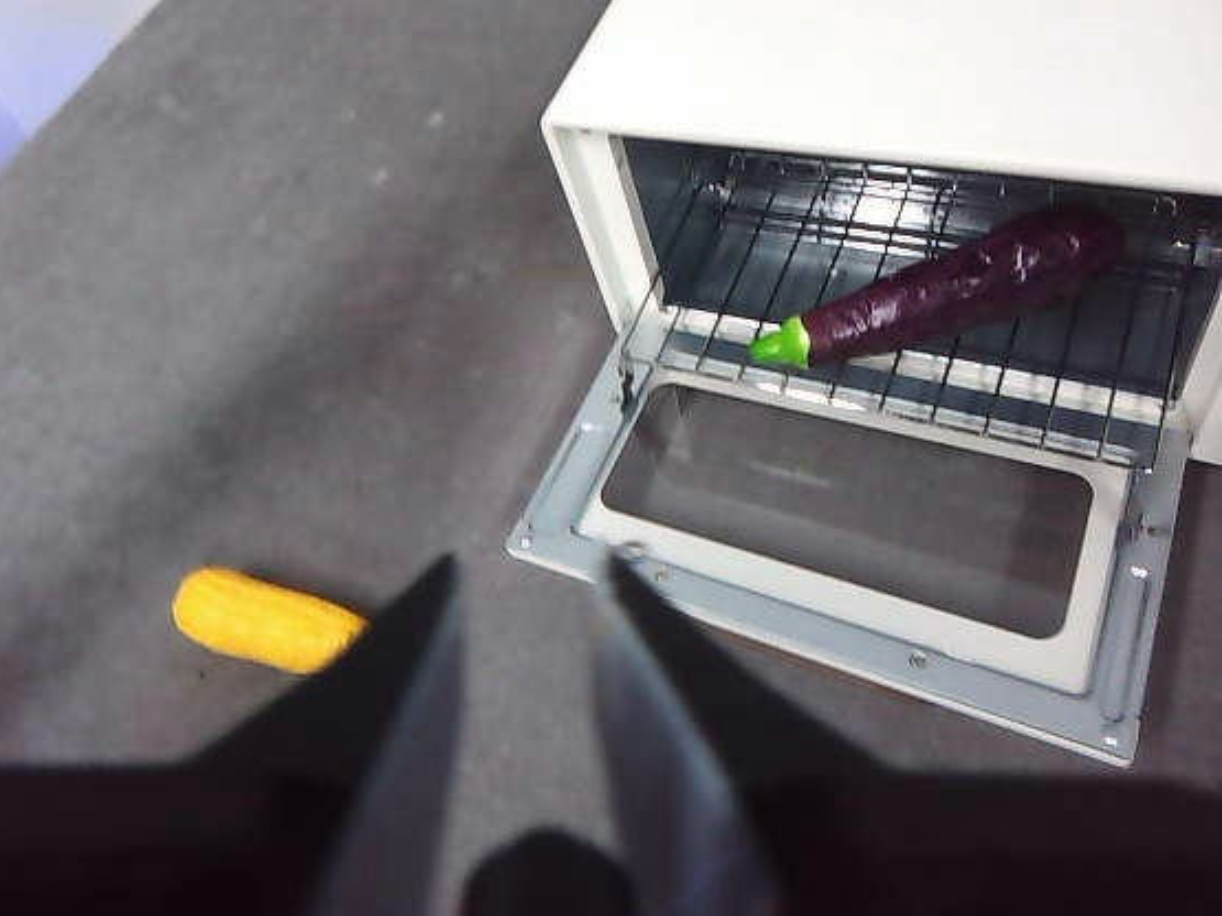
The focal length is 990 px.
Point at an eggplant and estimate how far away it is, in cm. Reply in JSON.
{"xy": [947, 289], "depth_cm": 44.9}
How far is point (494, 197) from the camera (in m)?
0.74
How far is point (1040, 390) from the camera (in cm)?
48.1
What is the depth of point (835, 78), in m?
0.42
